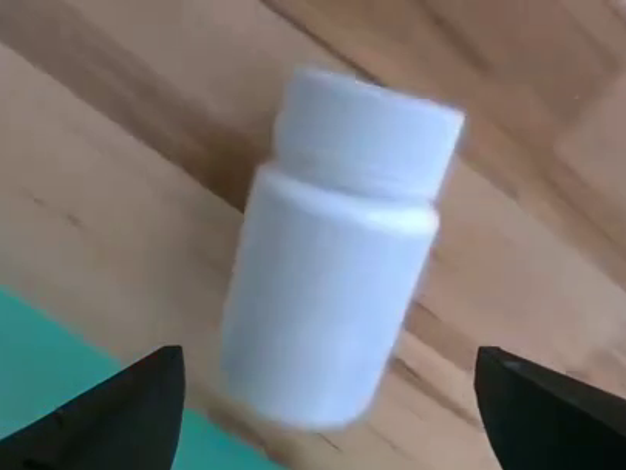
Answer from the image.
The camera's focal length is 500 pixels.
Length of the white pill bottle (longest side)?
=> ~7.3 cm
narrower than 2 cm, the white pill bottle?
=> no
